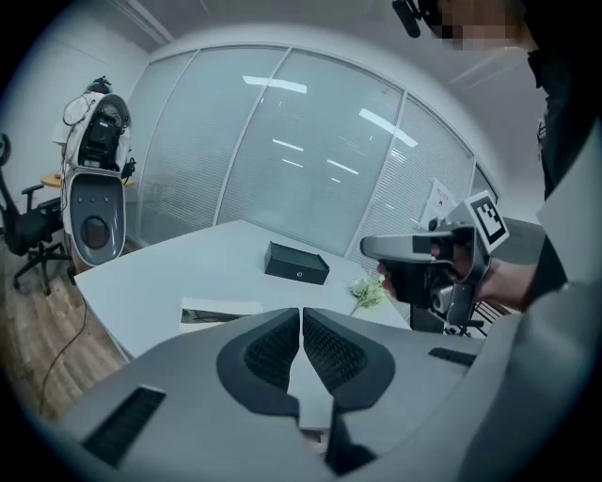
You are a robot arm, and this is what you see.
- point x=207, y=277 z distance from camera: 36.7 centimetres
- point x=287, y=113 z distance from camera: 88.9 centimetres
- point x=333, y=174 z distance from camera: 101.4 centimetres
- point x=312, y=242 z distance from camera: 114.1 centimetres
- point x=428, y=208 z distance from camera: 107.8 centimetres
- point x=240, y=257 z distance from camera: 54.6 centimetres
